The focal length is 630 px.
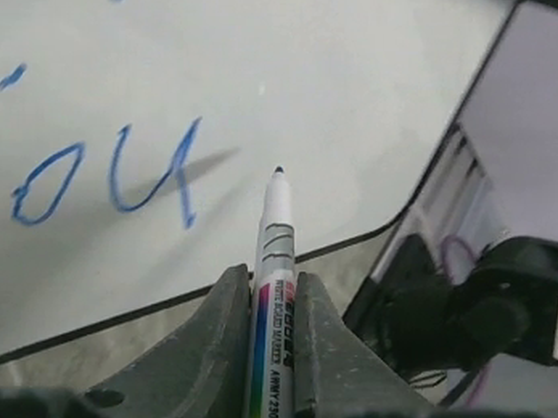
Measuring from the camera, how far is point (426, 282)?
541 mm

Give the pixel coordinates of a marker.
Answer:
(269, 351)

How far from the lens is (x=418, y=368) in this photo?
1.523 ft

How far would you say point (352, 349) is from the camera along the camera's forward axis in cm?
9.7

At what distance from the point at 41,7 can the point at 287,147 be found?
0.116 m

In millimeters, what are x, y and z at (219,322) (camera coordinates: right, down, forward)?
(-10, 19, 106)

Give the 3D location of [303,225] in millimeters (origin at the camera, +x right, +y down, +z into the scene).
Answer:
(12, 8, 297)

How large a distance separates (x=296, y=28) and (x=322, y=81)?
0.031 m

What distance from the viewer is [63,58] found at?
6.54 inches

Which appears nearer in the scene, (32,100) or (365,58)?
(32,100)

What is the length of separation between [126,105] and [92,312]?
0.097 m

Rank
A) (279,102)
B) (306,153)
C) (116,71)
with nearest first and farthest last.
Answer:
(116,71), (279,102), (306,153)

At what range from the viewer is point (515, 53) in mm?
625

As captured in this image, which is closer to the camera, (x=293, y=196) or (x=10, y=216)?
(x=10, y=216)

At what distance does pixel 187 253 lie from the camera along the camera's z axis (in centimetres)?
25.7

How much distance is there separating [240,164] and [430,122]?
0.368ft

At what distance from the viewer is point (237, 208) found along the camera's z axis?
25.7 centimetres

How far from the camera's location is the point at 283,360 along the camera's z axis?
0.110 metres
